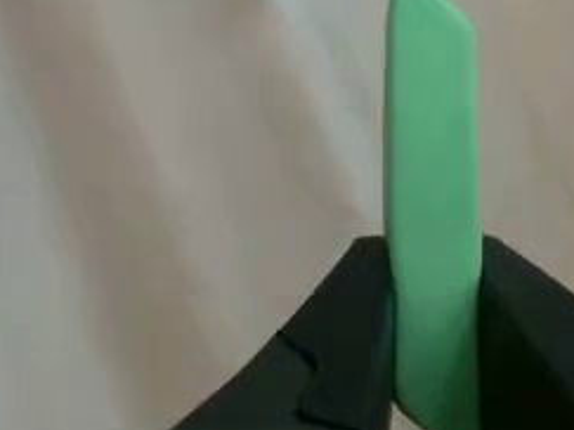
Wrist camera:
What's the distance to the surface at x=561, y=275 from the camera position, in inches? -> 6.3 in
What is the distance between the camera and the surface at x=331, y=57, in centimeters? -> 18.1 cm
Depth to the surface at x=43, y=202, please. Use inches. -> 8.1 in
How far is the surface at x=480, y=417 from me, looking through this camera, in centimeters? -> 9.2 cm
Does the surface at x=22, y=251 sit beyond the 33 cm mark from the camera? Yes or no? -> no
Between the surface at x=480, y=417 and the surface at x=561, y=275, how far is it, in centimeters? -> 7.6 cm
